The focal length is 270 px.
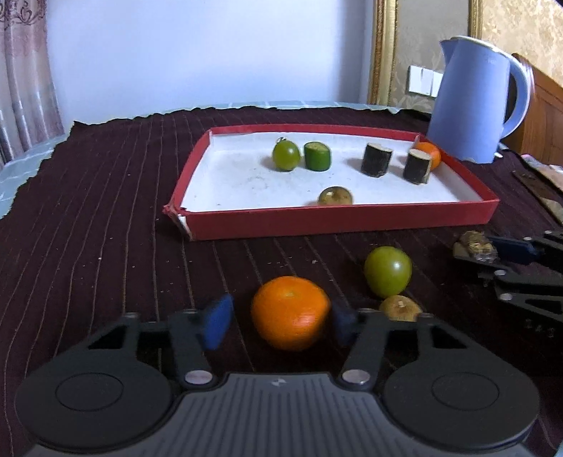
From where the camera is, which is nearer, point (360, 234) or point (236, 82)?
point (360, 234)

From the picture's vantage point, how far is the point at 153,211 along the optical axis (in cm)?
24.1

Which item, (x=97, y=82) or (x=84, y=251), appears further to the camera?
(x=97, y=82)

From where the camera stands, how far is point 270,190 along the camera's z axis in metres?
0.272

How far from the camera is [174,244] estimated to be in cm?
20.5

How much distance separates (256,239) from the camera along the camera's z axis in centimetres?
21.2

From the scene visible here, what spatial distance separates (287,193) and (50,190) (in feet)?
1.136

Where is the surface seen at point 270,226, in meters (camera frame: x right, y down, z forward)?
(-0.008, -0.001, 0.204)

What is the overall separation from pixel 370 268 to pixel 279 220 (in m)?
0.075

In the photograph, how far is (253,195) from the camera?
0.860 ft

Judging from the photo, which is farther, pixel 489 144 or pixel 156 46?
pixel 156 46

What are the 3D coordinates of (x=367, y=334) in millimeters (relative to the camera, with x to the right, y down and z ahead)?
(29, 35, 81)

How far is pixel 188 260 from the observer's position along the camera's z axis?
0.634 feet

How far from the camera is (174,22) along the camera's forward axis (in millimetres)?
636

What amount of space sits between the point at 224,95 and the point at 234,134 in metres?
0.605

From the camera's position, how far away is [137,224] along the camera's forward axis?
22.5 cm

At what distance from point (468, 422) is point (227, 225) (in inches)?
7.30

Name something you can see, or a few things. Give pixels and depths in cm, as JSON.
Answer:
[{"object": "green fruit", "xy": [387, 270], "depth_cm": 15.7}, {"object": "orange", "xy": [290, 313], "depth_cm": 12.0}, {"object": "small tan fruit", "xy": [401, 307], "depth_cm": 13.7}]
